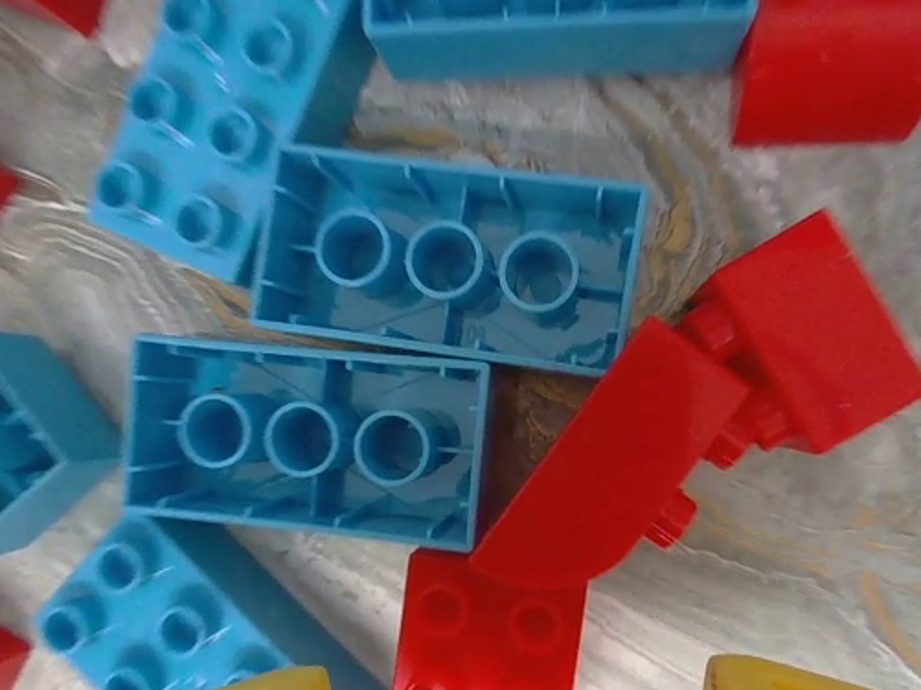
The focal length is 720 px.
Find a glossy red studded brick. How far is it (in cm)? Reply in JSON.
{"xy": [795, 319], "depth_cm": 10.5}
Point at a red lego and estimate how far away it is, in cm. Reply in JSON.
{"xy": [841, 61], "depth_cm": 11.6}
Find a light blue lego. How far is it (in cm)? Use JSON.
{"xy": [410, 254], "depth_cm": 12.0}
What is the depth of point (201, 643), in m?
0.127
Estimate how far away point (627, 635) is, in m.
0.140
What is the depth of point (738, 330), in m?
0.108
